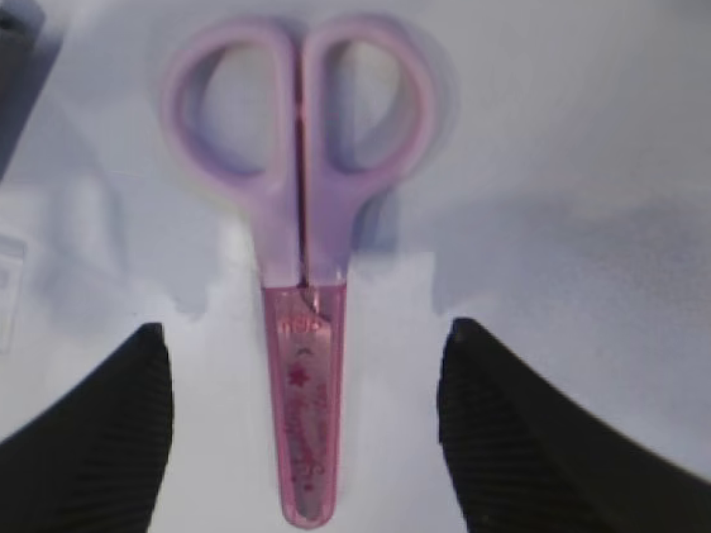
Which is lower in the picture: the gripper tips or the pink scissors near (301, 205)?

The gripper tips are lower in the picture.

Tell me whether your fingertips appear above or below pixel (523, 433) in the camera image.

In the camera image, the fingertips are above pixel (523, 433).

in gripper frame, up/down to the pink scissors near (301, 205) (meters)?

Roughly 0.020 m up.

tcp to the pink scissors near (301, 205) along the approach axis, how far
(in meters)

The pink scissors near (301, 205): 0.018 m.

